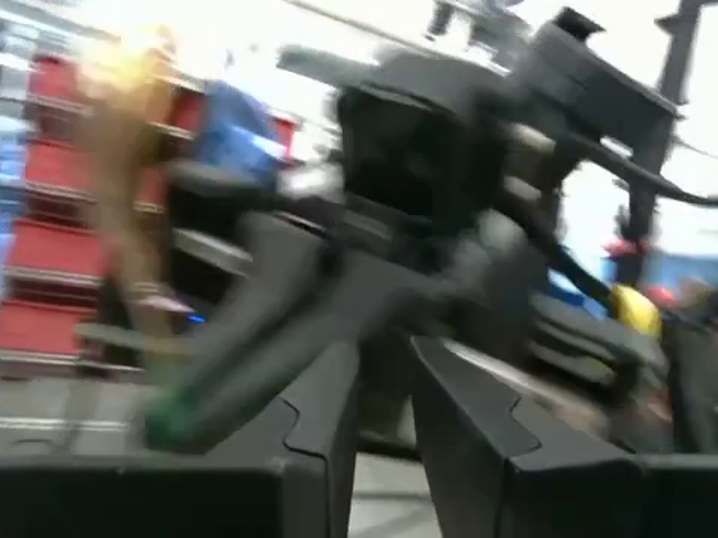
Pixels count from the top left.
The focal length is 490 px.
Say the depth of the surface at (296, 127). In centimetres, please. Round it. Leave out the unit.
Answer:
246
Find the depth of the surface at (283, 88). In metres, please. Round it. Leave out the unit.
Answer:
4.34
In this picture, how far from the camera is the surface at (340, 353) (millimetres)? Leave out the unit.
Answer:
93
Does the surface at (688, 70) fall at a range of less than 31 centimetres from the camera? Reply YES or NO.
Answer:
NO
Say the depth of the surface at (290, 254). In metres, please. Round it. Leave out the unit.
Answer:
0.16
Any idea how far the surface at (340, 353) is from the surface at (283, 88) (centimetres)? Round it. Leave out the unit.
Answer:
460
